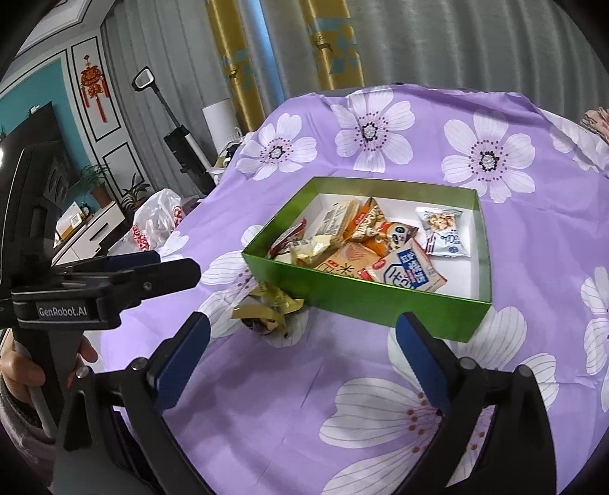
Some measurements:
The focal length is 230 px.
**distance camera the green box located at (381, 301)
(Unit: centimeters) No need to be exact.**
20 centimeters.

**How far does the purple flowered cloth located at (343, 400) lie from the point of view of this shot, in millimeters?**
180 millimeters.

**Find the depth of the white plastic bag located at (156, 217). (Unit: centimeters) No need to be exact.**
74 centimeters.

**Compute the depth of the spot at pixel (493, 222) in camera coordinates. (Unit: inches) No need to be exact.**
12 inches.

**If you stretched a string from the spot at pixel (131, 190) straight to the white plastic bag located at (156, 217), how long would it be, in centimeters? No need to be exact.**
165 centimeters.

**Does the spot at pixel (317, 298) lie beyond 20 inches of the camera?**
No.

